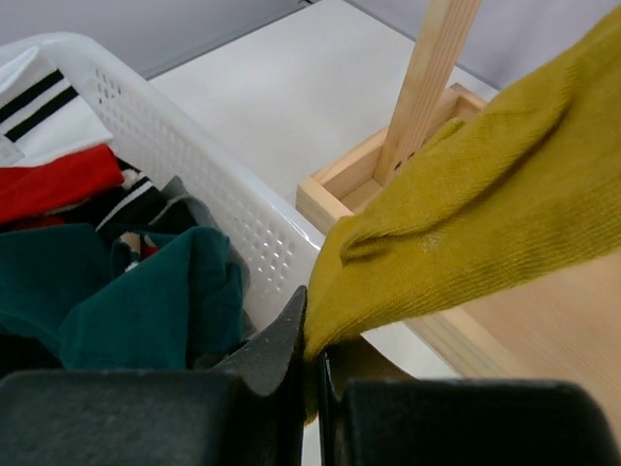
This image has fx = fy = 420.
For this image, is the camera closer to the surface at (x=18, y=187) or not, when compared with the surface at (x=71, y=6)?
Yes
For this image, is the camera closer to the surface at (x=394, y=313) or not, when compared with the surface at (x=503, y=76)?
Yes
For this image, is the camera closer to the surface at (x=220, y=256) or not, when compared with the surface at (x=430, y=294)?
No
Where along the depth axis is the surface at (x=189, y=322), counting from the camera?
The depth is 23.4 cm.
